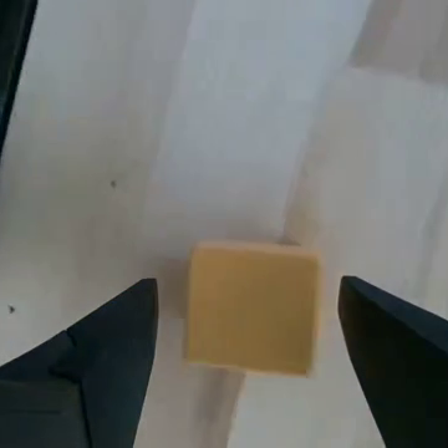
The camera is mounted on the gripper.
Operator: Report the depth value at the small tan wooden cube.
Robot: 0.094 meters
